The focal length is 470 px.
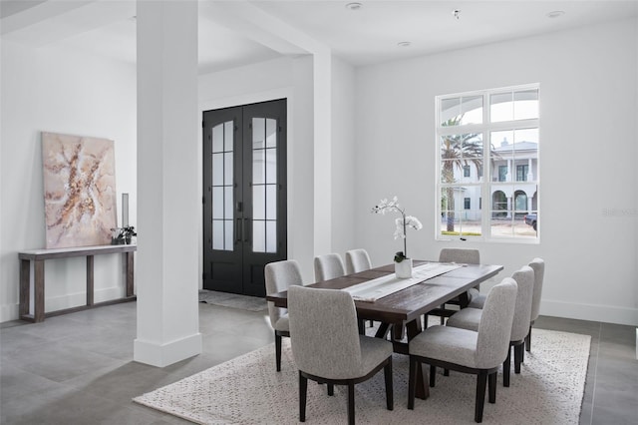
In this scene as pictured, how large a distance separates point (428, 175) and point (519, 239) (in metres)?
1.42

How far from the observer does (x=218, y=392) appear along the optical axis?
322 centimetres

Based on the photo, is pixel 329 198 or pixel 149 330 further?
pixel 329 198

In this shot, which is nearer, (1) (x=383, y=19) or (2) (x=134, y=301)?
(1) (x=383, y=19)

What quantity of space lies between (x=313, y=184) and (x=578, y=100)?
3.19 metres

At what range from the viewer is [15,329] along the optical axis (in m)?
4.96

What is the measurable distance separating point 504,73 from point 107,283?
588 cm

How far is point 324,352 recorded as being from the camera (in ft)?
8.54

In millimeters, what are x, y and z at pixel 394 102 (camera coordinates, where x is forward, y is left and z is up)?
(6617, -1052, 1540)

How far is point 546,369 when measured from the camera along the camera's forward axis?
12.1ft

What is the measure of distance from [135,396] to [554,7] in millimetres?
5223

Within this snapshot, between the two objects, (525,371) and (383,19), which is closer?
(525,371)

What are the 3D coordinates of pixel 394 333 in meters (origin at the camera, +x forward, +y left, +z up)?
(3.80, -0.60, -0.97)

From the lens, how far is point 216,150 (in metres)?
7.34

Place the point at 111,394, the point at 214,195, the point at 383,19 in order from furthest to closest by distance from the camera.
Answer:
1. the point at 214,195
2. the point at 383,19
3. the point at 111,394

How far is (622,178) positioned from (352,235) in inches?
133

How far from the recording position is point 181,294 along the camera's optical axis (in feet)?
13.0

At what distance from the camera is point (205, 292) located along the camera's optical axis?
722 centimetres

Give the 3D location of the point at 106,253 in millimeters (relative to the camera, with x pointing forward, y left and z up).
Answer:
(6086, 2736, -532)

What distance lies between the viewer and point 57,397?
10.4 ft

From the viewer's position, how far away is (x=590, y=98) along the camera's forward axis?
17.5ft

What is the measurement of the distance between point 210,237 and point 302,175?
7.65 feet

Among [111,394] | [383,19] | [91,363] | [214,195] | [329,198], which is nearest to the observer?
[111,394]
